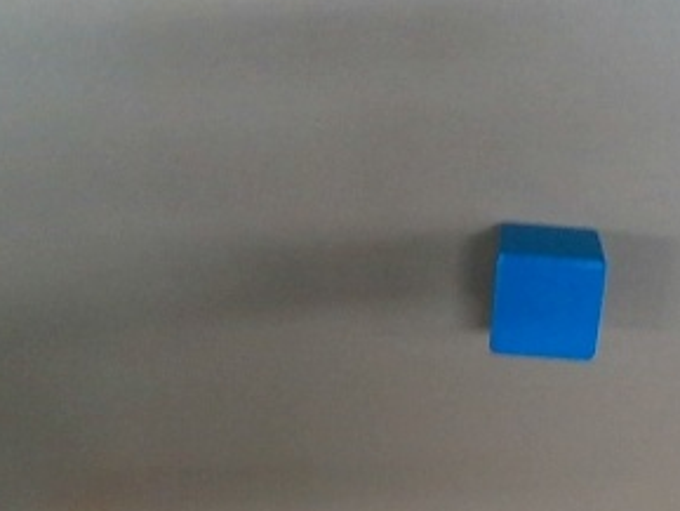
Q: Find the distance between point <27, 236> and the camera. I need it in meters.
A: 0.499
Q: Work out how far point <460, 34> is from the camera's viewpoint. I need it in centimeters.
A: 42.3
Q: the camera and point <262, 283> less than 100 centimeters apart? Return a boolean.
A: true
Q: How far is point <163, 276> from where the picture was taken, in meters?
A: 0.493
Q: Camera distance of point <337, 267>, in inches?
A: 18.6
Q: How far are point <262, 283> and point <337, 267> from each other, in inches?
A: 1.6
